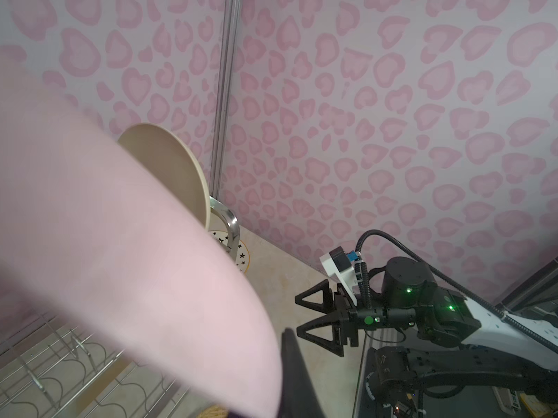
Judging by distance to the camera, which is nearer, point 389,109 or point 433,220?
point 389,109

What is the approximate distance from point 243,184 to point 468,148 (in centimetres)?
70.7

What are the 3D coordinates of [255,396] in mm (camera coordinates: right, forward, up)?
(-6, 62, -46)

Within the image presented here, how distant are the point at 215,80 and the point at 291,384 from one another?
830 millimetres

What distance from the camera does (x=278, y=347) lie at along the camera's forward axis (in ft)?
0.27

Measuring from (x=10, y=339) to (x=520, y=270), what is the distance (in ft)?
4.10

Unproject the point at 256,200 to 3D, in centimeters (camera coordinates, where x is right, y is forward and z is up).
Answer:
(-9.4, 94.8, 3.1)

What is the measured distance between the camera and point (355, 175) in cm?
73.6

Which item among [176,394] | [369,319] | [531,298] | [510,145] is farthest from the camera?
[531,298]

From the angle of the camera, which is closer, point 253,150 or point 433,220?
point 433,220

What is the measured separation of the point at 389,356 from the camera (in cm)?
53.9

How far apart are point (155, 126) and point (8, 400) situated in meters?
0.55

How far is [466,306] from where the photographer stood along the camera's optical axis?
0.40 metres

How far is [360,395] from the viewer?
58.1cm

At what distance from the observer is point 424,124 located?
608 mm

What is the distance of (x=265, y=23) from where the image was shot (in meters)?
0.66

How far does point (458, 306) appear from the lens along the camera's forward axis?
388 mm

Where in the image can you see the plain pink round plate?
[92, 235]
